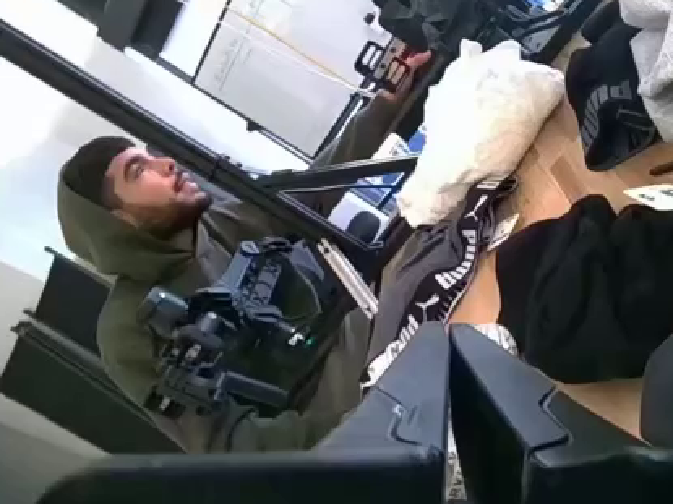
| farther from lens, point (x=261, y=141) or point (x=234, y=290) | point (x=261, y=141) |
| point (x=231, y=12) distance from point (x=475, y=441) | 318.3cm |
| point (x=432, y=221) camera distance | 67.2cm |
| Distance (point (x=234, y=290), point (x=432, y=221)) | 41.3cm |
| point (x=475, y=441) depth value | 7.8cm |
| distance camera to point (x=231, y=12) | 291.6cm |
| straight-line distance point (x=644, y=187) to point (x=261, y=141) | 307.3cm |
